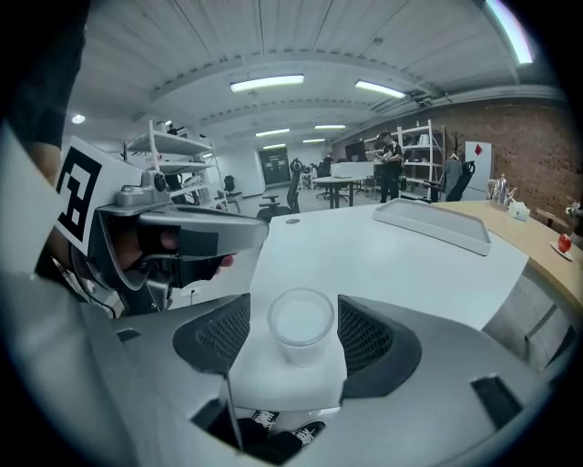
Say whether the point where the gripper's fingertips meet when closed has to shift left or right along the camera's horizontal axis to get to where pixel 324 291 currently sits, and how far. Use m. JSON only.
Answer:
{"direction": "right", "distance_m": 0.063}

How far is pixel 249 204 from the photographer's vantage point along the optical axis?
495.7cm

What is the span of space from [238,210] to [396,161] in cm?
420.7

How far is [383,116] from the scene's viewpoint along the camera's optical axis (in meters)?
3.319

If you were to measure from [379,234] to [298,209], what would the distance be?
1476mm

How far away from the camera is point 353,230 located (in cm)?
40.0

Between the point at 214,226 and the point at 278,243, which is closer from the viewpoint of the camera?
the point at 214,226

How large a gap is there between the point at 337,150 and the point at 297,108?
297.5 cm

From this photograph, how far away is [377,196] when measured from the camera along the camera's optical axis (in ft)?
12.121

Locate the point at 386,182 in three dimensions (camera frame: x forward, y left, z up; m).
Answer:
(2.401, -1.931, 0.950)

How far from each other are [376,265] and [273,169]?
20.542 feet

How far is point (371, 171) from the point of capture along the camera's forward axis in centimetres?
210.0

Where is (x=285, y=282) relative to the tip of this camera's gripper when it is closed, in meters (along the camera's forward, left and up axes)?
(0.144, 0.005, -0.047)

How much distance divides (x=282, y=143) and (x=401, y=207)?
609.4cm

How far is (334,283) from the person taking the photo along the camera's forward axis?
231 millimetres

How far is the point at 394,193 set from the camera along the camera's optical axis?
7.671ft

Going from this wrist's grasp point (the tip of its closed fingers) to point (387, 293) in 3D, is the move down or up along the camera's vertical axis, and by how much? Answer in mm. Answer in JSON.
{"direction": "down", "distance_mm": 51}

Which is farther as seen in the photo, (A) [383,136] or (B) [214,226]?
(A) [383,136]

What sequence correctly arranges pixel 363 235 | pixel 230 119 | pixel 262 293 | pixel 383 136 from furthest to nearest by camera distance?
pixel 230 119, pixel 383 136, pixel 363 235, pixel 262 293

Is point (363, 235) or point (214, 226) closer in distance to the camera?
point (214, 226)

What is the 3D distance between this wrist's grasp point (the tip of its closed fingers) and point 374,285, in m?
0.186

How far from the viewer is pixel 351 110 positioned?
3.422 metres

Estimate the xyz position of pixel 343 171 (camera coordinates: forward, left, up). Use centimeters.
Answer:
(212.8, -87.3, 96.5)

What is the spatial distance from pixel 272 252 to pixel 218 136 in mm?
5975

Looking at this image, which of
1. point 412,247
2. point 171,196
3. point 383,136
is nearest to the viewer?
point 412,247

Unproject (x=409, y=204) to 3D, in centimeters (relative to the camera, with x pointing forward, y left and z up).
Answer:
(49.3, -51.8, 10.9)

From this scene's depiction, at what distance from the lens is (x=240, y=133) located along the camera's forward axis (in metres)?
4.546
